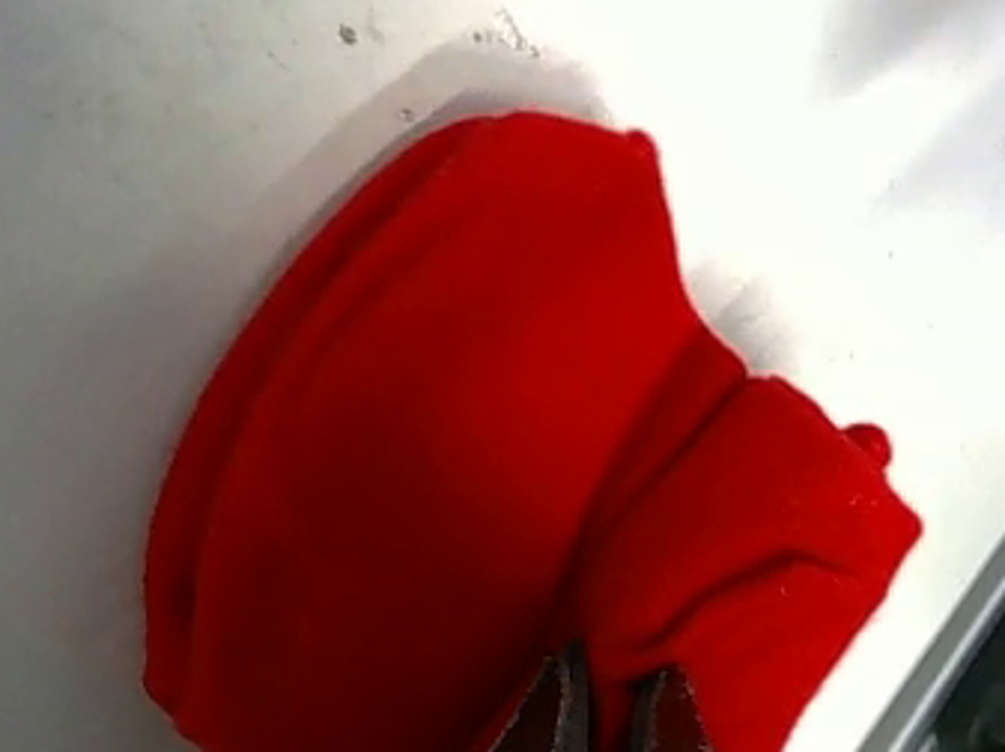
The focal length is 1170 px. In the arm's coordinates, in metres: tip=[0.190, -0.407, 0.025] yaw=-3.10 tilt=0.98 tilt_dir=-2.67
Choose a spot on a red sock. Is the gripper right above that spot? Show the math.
Red sock: pixel (466, 538)
Spot straight below the gripper: (522, 635)
Gap right in the image ≈ -0.019 m
Gap up in the image ≈ 0.028 m
Image right, in the arm's axes = (cos(yaw), sin(yaw)) = (cos(-3.10), sin(-3.10)) = (-0.999, -0.042)
Image up, in the arm's axes = (-sin(yaw), cos(yaw)) = (0.042, -0.999)
Move = gap right × image right + gap up × image up = -0.019 × (-0.999, -0.042) + 0.028 × (0.042, -0.999) = (0.020, -0.027) m
New position = tip + move = (0.190, -0.407) + (0.020, -0.027) = (0.210, -0.434) m
Distance to move = √(0.020² + (-0.027)²) = 0.034 m
Lined up (within 0.02 m)? 0.034 ≥ 0.02, so no
